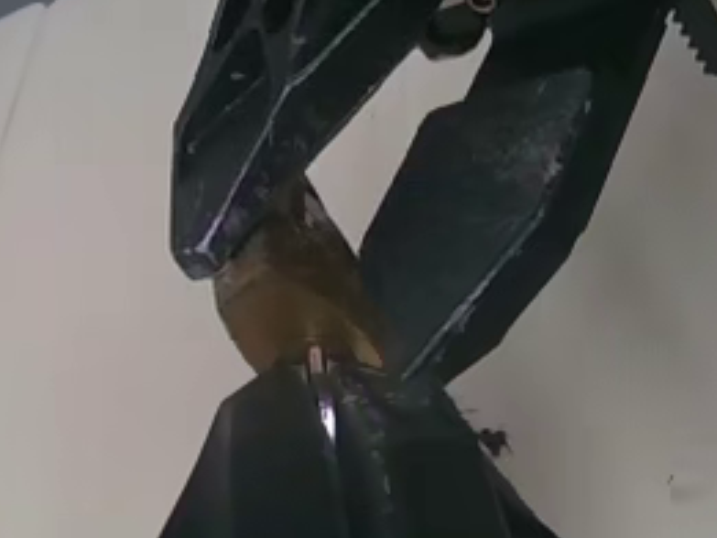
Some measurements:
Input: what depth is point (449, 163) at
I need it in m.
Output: Approx. 0.140 meters
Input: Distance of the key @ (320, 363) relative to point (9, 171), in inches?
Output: Approx. 16.1 inches
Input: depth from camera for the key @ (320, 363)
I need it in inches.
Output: Approx. 3.7 inches
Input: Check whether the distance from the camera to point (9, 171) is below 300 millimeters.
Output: No
